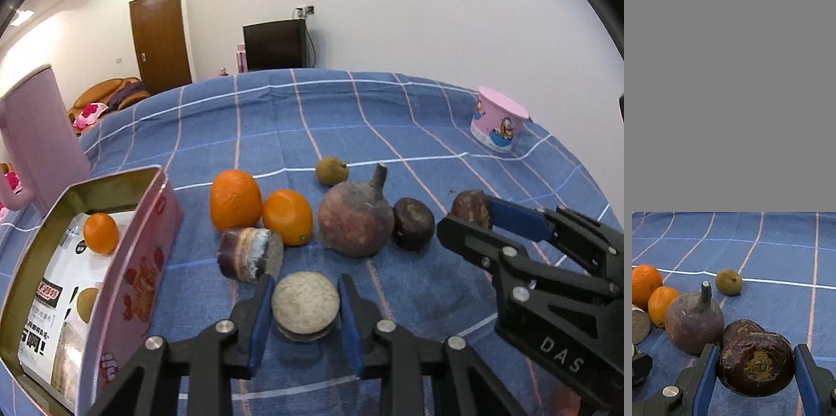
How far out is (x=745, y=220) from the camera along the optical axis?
33.4 cm

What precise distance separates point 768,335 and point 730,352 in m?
0.022

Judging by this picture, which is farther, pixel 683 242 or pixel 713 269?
pixel 683 242

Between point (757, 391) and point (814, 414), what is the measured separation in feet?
0.137

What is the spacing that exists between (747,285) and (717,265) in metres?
0.061

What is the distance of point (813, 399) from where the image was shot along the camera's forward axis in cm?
7.5

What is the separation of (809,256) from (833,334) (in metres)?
0.133

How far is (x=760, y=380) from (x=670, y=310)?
91 mm

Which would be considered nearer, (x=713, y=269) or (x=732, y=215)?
(x=713, y=269)

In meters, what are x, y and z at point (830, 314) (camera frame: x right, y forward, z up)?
(0.090, 0.191, -0.002)

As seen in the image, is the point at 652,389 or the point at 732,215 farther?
the point at 732,215

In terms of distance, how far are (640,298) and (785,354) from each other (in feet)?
0.525

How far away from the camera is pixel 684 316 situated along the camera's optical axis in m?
0.156

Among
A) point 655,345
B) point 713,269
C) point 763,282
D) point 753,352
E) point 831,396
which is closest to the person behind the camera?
point 831,396

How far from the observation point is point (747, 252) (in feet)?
0.952

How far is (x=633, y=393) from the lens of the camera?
0.156 meters

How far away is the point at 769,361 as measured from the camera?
109 millimetres

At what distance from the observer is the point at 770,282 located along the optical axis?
0.779 feet

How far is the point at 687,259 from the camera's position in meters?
0.294

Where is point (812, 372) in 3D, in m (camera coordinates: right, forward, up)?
(0.034, 0.089, -0.026)

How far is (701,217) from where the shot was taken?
0.363m

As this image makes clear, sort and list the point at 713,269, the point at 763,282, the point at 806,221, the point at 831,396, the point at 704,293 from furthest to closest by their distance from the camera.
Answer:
the point at 806,221 > the point at 713,269 > the point at 763,282 > the point at 704,293 > the point at 831,396

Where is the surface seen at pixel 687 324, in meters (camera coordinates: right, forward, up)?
(-0.033, 0.155, -0.008)
